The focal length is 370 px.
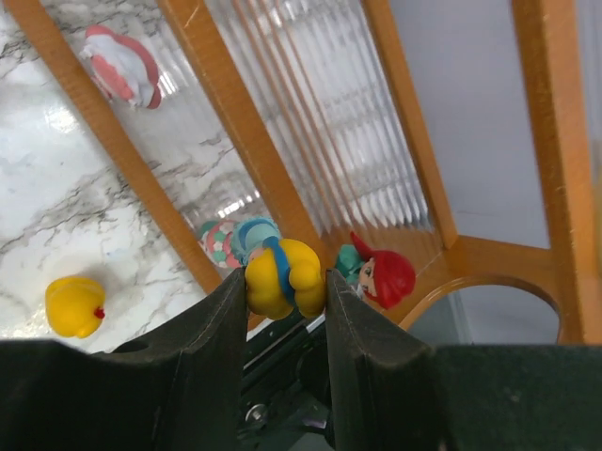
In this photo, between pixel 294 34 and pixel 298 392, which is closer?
pixel 294 34

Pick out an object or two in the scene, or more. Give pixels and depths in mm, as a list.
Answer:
- red-haired figurine (386,274): 218 mm
- yellow-haired figurine (284,274): 131 mm

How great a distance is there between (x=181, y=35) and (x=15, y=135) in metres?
0.18

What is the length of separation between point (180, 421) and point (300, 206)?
6.69 inches

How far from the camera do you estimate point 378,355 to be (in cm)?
6.5

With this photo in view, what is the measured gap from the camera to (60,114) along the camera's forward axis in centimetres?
27.9

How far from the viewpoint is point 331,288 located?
11.9 cm

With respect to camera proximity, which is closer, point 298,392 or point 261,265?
point 261,265

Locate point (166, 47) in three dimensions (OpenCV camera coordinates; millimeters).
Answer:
(-118, -157, 314)

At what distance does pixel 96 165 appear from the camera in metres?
0.30

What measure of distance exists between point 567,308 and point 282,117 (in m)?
0.30

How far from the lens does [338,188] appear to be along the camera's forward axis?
44.1 cm

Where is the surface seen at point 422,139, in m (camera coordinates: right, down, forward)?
(0.090, -0.068, 0.277)

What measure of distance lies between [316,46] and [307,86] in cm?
4.6

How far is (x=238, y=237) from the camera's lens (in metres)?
0.17

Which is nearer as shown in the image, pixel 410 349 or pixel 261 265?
pixel 410 349

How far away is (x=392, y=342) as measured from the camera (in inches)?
2.95

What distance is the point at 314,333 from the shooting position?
45.2 centimetres
